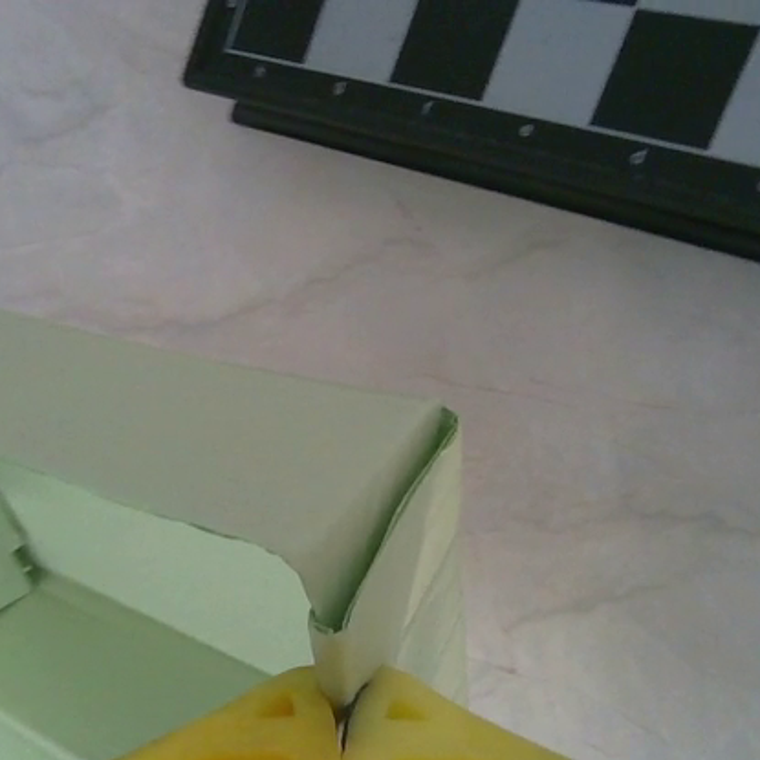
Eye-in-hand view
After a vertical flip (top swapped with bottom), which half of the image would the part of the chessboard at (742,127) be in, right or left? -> right
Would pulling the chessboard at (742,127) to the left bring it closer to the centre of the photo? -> yes
